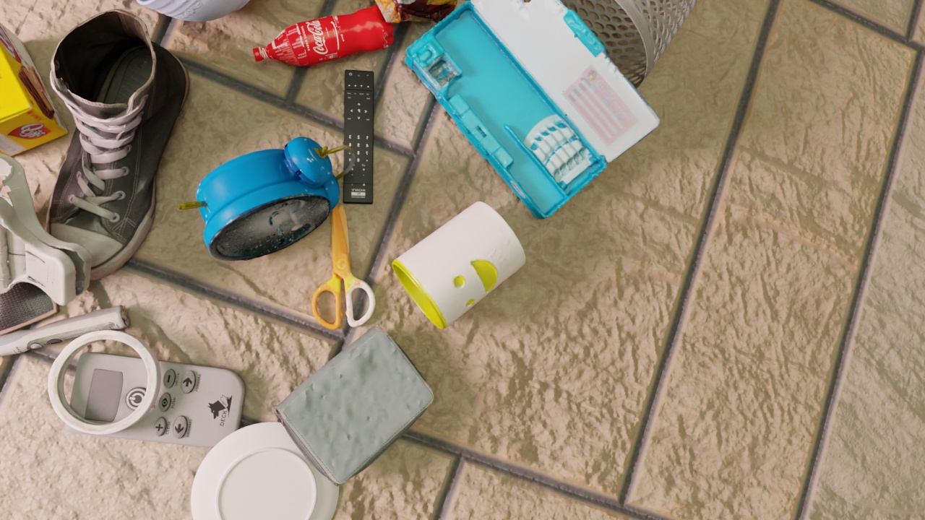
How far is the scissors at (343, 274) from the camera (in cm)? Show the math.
Edge pixels: (331, 211), (369, 319)
Real size across the view ≈ 11.5 cm
Apparent size = √((369 − 331)² + (319 − 211)²) = 114 px
Focal length ≈ 660 px
Distance = focal length × real size / apparent size = 660 × 11.5 / 114 = 66.6 cm
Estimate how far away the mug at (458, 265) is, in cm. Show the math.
Edge pixels: (412, 300), (509, 225)
Real size across the view ≈ 12.0 cm
Apparent size = √((509 − 412)² + (300 − 225)²) = 123 px
Distance = focal length × real size / apparent size = 660 × 12.0 / 123 = 64.4 cm
